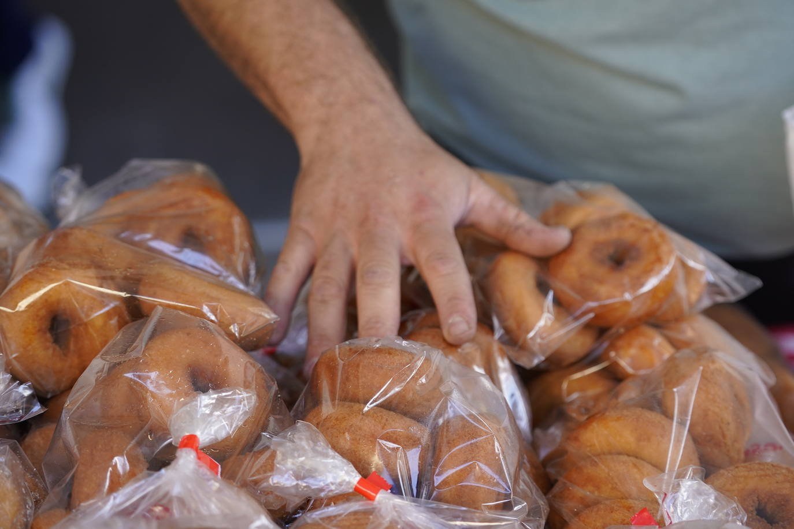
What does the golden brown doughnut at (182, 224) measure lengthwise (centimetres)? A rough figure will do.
9 centimetres
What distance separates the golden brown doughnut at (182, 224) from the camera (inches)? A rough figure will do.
23 inches
